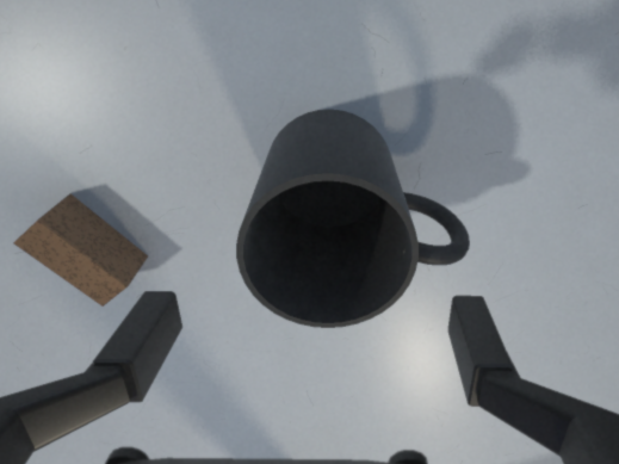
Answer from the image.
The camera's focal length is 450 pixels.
[request] how much sideways and how much vertical for the gripper to target the point at (x=308, y=346)
[reply] Lining the jaws up with the point at (x=308, y=346) requires a translation of 2.9 centimeters to the left and 16.9 centimeters down.
[request] Out of the mug located at (x=335, y=226) and the box located at (x=82, y=249), which is closer to the end effector?
[reply] Considering the mug located at (x=335, y=226) and the box located at (x=82, y=249), the one nearest the gripper tips turns out to be the mug.
[request] left or right of the gripper, the point at (x=453, y=23)?
[reply] For alignment with the point at (x=453, y=23), the direction of travel is right.
[request] In this wrist-cam shot, is the point at (x=508, y=251) right of the fingers?
[reply] Yes
[request] Along the tool's pointing axis, how far past the tip is the point at (x=508, y=251)?
[reply] The axial distance from the jaws to the point at (x=508, y=251) is 18.3 centimeters.
[request] Quick one: in the hand's frame, is the point at (x=453, y=23) up or down from the tool line, and how far?
[reply] Looking through the wrist camera, the vertical separation between the gripper's forward line and the point at (x=453, y=23) is 6.2 centimeters up.
[request] how much further does the gripper need to advance to be level with the point at (x=453, y=23)
[reply] Counting only the direction the gripper points, the point at (x=453, y=23) is ahead of the jaw tips by 17.4 centimeters.
